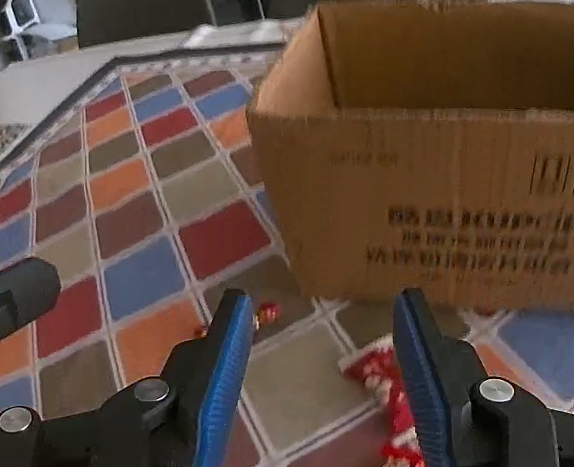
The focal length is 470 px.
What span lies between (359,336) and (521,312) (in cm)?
10.6

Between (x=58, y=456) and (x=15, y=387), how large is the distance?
1.052 ft

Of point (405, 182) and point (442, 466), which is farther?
point (405, 182)

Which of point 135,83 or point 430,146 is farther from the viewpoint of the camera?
point 135,83

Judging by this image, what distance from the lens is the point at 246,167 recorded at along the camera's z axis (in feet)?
1.49

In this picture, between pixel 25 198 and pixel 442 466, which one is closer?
pixel 442 466

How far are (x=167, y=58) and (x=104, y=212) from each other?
387mm

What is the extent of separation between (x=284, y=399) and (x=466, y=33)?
270mm

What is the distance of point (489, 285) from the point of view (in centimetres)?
25.9

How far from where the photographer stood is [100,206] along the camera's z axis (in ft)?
1.52

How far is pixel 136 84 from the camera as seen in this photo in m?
0.68

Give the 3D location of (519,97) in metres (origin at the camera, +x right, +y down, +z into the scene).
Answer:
(0.171, -0.097, 0.306)

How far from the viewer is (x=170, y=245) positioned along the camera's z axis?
15.73 inches

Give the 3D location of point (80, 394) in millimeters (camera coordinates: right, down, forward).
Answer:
(-151, 121, 308)

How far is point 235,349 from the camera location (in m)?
0.10

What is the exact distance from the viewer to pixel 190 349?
0.10 m

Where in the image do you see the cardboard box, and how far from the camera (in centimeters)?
(476,175), 20.2 centimeters

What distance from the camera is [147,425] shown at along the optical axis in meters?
0.07
